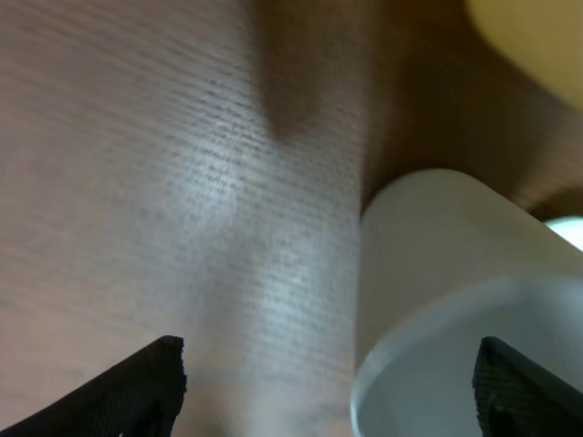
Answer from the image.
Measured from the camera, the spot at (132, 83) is 14cm away.
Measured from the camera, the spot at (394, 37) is 13cm away.
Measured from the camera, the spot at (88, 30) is 14cm away.
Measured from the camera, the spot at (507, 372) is 7cm away.
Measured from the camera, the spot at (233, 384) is 22cm away.
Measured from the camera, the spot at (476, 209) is 11cm away.
